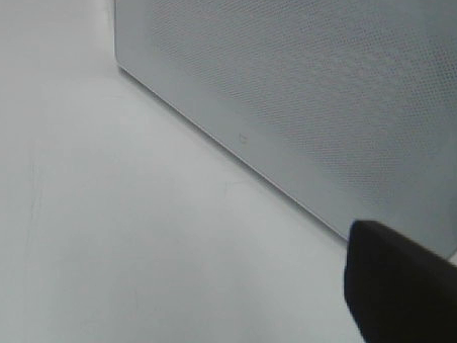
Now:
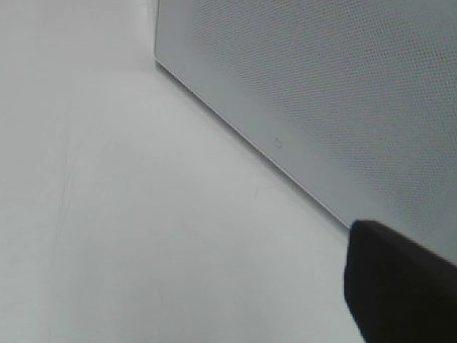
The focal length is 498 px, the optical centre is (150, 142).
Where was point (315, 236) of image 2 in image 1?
[290, 232]
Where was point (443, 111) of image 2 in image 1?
[400, 99]
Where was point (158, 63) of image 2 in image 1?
[121, 68]
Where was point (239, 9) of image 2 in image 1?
[195, 10]
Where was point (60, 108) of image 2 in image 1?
[24, 122]
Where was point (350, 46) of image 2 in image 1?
[305, 40]
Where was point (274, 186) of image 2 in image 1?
[246, 185]
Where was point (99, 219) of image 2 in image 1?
[70, 233]
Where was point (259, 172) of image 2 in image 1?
[230, 172]
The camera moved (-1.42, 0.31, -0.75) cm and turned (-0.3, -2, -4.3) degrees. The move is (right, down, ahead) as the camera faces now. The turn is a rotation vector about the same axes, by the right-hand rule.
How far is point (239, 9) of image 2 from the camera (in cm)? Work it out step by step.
Same point in image 1: (195, 10)
Lens distortion: small
Corrected for the turn = (195, 10) rotated by (0.3, 2, 4.3) degrees = (223, 11)
Parallax in x = 223 - 239 = -16 px
Pixels from centre = 223 - 150 = 73 px
Depth = (focal length × move right - pixels from centre × move ahead) / parallax = (498 × (-1.42) - 73 × (-0.75)) / (-16) = (-707.16 - (-54.75)) / (-16) = -652.41 / (-16) = 40.8 cm
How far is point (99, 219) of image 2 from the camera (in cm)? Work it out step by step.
Same point in image 1: (70, 233)
Lens distortion: small
Corrected for the turn = (70, 233) rotated by (0.3, 2, 4.3) degrees = (81, 224)
Parallax in x = 81 - 99 = -18 px
Pixels from centre = 81 - 150 = -69 px
Depth = (focal length × move right - pixels from centre × move ahead) / parallax = (498 × (-1.42) - (-69) × (-0.75)) / (-18) = (-707.16 - 51.75) / (-18) = -758.91 / (-18) = 42.2 cm
